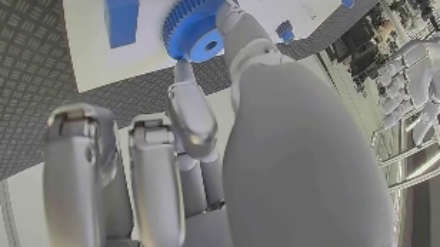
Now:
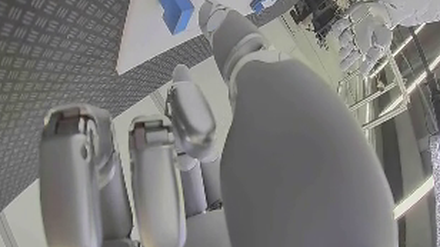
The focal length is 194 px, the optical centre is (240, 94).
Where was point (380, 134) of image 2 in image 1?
[412, 196]
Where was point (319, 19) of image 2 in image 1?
[357, 62]
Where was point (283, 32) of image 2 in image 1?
[319, 72]
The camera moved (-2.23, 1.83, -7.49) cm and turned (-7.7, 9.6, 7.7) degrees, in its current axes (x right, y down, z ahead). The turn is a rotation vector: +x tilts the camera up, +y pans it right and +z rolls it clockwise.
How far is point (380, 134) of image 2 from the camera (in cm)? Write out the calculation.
Same point in image 1: (412, 196)
Lens distortion: too large to triangulate
Depth by eye ≈ 241.5 cm
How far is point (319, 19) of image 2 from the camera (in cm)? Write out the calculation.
Same point in image 1: (357, 62)
Lens distortion: too large to triangulate
Depth by eye ≈ 185.9 cm
